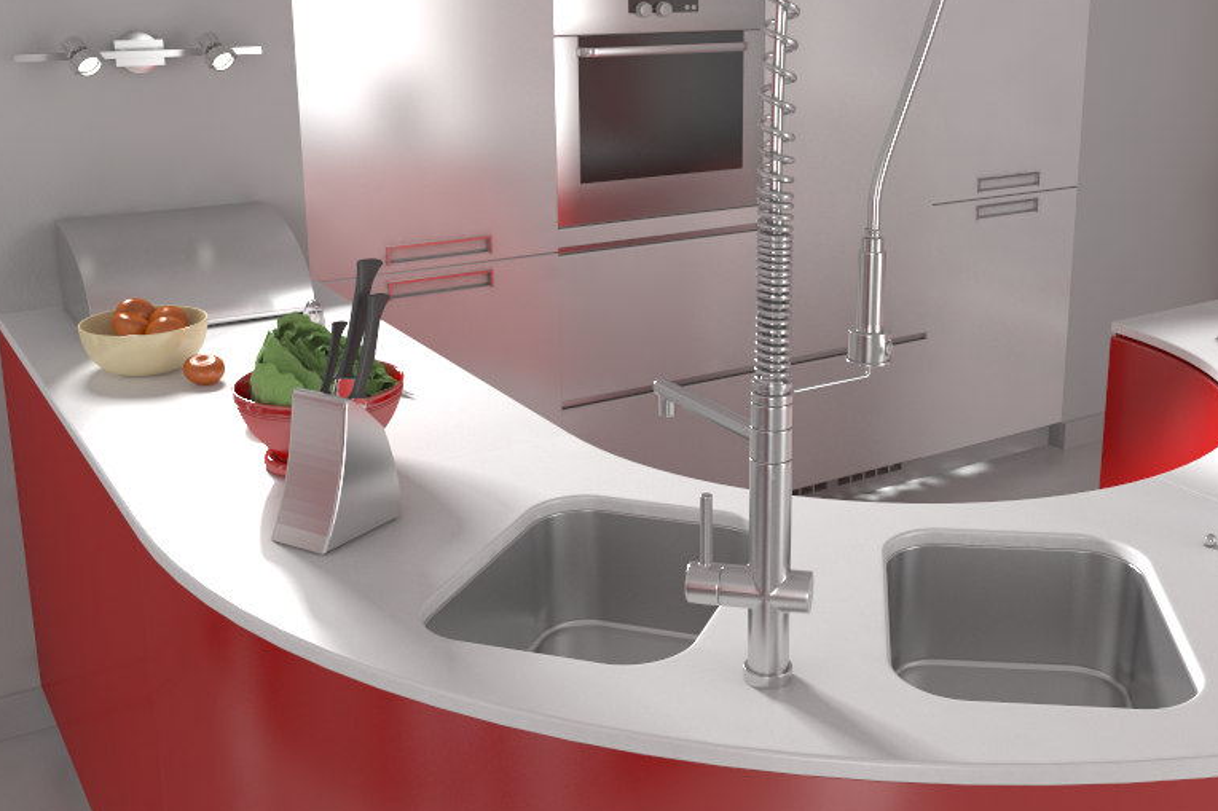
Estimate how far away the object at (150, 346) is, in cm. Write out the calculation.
Opposite edges: (78, 334), (207, 327)
Physical span ≈ 21.8 cm
Span in pixels = sqrt((207 - 78)^2 + (334 - 327)^2) = 129 px
Focal length ≈ 1410 px
Depth = focal length * physical span / span in pixels = 1410 * 21.8 / 129 = 238.3 cm
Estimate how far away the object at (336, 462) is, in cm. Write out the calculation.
Opposite edges: (318, 391), (318, 554)
Physical span ≈ 20.0 cm
Span in pixels = 554 - 391 = 163 px
Depth = focal length * physical span / span in pixels = 1410 * 20.0 / 163 = 173.0 cm
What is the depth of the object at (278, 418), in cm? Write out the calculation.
Opposite edges: (252, 433), (395, 365)
Physical span ≈ 22.0 cm
Span in pixels = sqrt((395 - 252)^2 + (433 - 365)^2) = 158 px
Depth = focal length * physical span / span in pixels = 1410 * 22.0 / 158 = 196.3 cm
